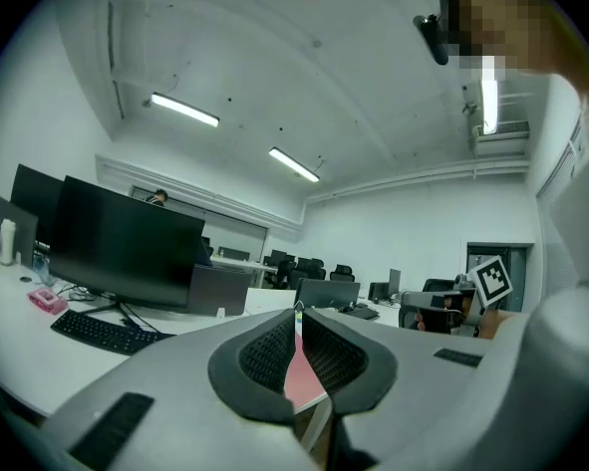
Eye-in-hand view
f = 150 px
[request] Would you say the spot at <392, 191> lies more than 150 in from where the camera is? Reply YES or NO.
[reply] NO.
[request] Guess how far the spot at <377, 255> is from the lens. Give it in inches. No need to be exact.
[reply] 109 in.
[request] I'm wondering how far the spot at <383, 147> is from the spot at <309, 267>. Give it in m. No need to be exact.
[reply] 2.54 m.
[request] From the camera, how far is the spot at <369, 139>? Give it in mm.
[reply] 2360 mm.
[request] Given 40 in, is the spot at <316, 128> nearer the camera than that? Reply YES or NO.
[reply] NO.
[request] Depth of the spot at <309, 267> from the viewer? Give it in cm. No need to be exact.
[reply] 206 cm.
